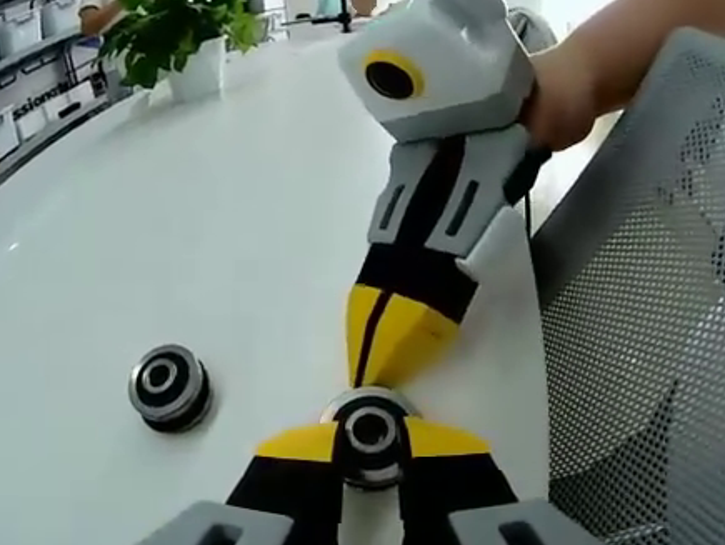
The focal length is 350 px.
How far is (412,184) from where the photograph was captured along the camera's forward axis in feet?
0.559

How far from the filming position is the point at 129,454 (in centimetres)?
13.1

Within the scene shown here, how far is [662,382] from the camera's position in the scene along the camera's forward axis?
0.111 m

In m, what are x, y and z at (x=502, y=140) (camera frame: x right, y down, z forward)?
(0.059, -0.056, 0.134)

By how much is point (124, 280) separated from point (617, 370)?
32.4cm

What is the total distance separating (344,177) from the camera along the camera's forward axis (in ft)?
0.990

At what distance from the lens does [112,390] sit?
15.7cm

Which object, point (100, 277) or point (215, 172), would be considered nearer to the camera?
point (100, 277)

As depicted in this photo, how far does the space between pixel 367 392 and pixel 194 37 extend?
0.723 meters

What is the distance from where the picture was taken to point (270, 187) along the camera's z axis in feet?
0.987

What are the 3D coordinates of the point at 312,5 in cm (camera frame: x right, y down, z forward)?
(-76.2, -366.0, 383.0)

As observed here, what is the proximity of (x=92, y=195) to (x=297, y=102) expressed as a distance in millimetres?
337

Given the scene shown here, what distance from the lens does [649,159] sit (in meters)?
0.144

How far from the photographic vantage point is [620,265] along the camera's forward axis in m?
0.160

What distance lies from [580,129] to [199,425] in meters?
0.262

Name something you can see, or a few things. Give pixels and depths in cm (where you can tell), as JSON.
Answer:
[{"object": "metal wheel", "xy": [370, 425], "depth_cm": 13.0}, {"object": "tabletop", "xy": [77, 275]}]

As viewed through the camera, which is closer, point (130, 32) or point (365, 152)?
point (365, 152)

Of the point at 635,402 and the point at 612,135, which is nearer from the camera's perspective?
the point at 635,402
